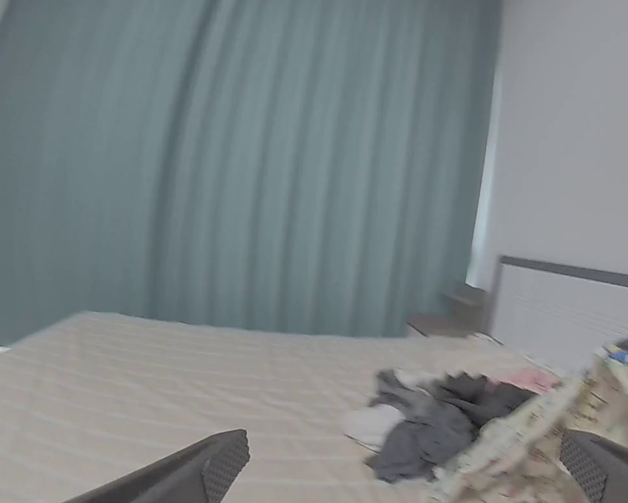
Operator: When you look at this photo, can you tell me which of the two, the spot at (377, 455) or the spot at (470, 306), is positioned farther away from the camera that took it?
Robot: The spot at (470, 306)
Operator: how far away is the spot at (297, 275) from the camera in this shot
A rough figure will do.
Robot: 1.8 m
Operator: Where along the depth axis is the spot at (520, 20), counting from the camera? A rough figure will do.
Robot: 1.5 m
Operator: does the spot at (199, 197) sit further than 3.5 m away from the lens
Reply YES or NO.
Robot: NO
